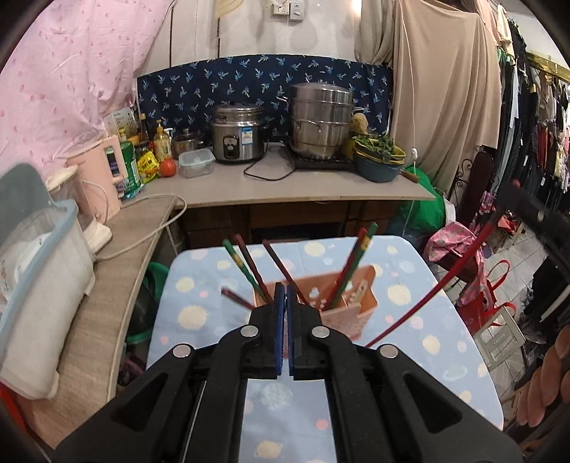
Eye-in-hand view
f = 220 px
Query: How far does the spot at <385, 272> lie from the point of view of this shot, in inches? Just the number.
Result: 19.6
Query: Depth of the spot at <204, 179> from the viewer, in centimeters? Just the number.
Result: 80.1
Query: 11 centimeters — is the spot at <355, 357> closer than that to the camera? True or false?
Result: true
